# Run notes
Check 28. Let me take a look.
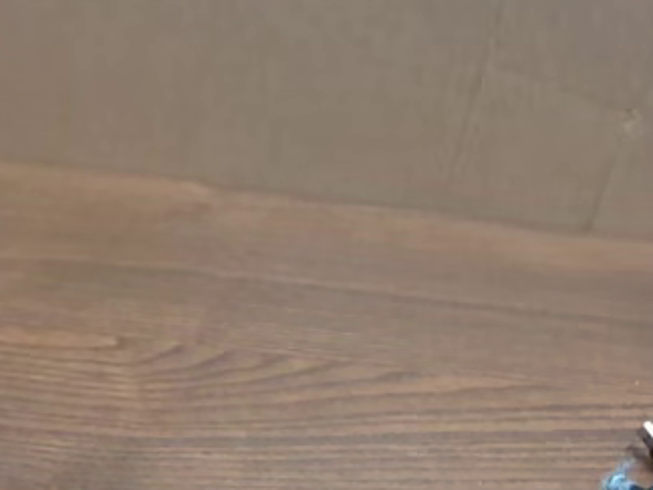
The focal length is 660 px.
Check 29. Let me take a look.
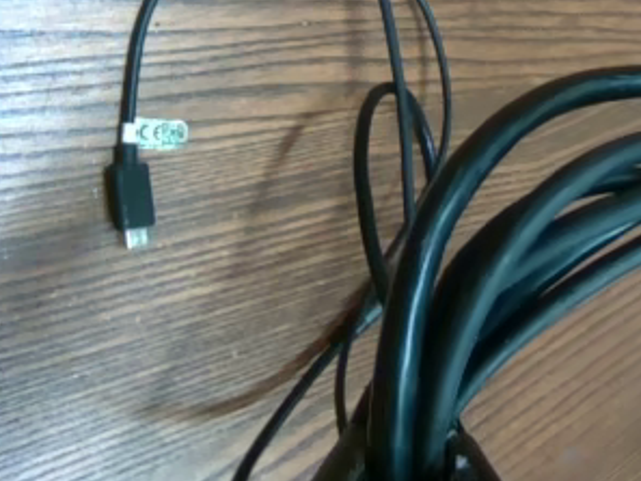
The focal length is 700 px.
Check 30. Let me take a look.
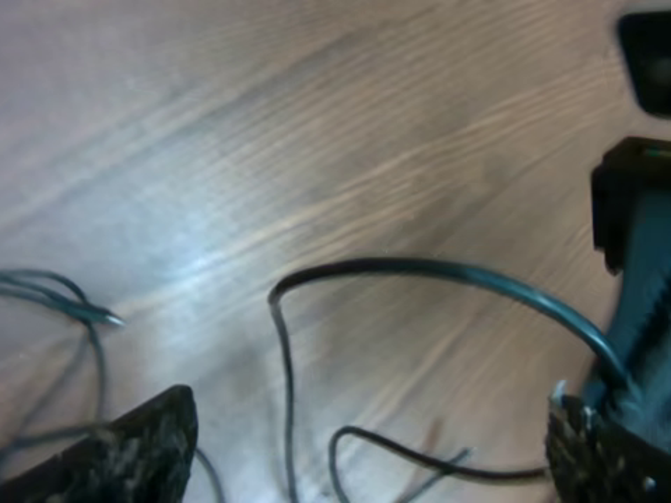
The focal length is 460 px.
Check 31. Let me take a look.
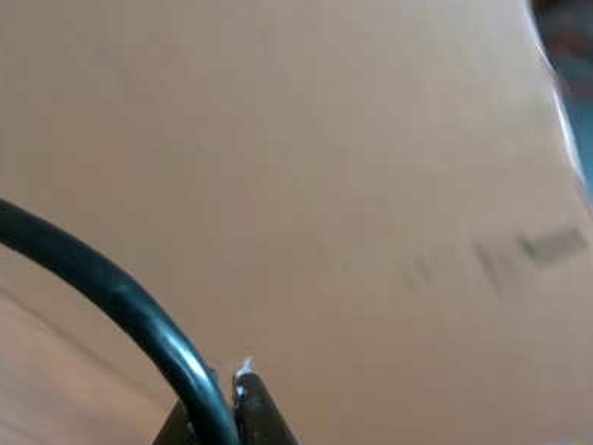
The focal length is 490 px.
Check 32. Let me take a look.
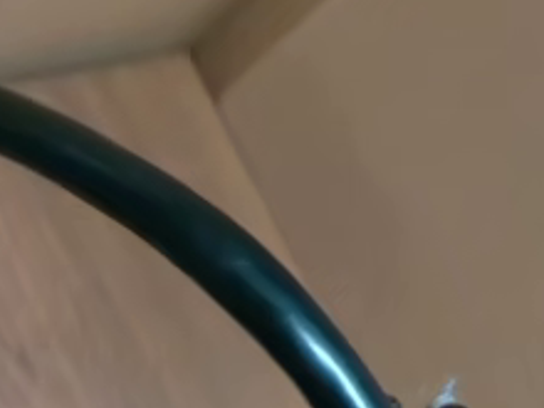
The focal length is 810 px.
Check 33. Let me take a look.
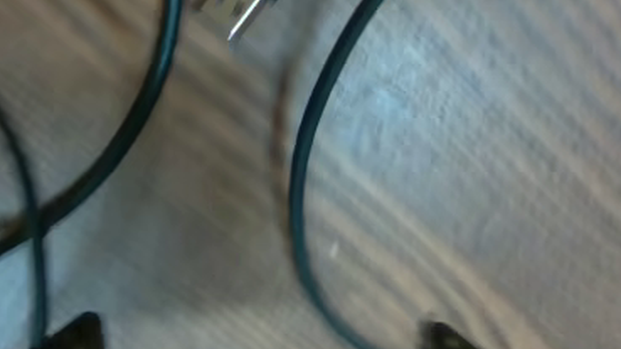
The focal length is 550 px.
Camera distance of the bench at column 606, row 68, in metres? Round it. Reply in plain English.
From the viewpoint of this photo, the bench at column 606, row 68 is 0.16 metres away.

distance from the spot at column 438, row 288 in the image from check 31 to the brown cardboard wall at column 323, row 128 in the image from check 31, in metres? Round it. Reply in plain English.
The straight-line distance between the spot at column 438, row 288 in the image from check 31 and the brown cardboard wall at column 323, row 128 in the image from check 31 is 0.33 metres.

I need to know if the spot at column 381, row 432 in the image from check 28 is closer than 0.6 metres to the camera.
Yes.

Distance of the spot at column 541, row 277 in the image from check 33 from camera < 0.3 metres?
Yes.

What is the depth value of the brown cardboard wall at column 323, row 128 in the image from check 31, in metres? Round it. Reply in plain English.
From the lens, the brown cardboard wall at column 323, row 128 in the image from check 31 is about 0.56 metres away.

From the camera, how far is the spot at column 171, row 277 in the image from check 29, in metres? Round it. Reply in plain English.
The z-distance from the camera to the spot at column 171, row 277 in the image from check 29 is 0.25 metres.

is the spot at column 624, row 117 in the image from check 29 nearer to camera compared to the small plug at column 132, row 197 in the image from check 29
No.

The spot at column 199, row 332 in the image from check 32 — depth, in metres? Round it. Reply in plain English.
The depth of the spot at column 199, row 332 in the image from check 32 is 0.69 metres.

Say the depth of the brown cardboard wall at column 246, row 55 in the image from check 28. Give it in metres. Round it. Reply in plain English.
The range from the camera to the brown cardboard wall at column 246, row 55 in the image from check 28 is 0.57 metres.

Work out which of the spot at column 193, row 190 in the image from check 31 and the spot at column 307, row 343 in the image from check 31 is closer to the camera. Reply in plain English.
In the depth comparison of the spot at column 193, row 190 in the image from check 31 and the spot at column 307, row 343 in the image from check 31, the closer one is the spot at column 193, row 190 in the image from check 31.

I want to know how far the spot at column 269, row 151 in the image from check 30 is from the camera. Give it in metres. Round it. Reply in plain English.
The camera sees the spot at column 269, row 151 in the image from check 30 at a depth of 0.37 metres.

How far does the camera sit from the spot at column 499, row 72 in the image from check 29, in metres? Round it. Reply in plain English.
The z-distance from the camera to the spot at column 499, row 72 in the image from check 29 is 0.31 metres.

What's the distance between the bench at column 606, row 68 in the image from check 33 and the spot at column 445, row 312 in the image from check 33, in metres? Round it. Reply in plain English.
The distance from the bench at column 606, row 68 in the image from check 33 to the spot at column 445, row 312 in the image from check 33 is 0.09 metres.

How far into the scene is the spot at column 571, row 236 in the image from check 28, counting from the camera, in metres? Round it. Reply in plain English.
The distance between the camera and the spot at column 571, row 236 in the image from check 28 comes out to 0.64 metres.

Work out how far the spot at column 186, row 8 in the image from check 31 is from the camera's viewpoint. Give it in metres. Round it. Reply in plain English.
Looking through the camera, the spot at column 186, row 8 in the image from check 31 is about 0.46 metres away.

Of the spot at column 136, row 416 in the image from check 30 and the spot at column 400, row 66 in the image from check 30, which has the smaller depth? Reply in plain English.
Between the spot at column 136, row 416 in the image from check 30 and the spot at column 400, row 66 in the image from check 30, the one more in the foreground is the spot at column 136, row 416 in the image from check 30.

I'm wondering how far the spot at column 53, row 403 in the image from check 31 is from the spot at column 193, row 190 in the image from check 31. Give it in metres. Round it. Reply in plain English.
The Euclidean distance from the spot at column 193, row 190 in the image from check 31 to the spot at column 53, row 403 in the image from check 31 measures 0.40 metres.

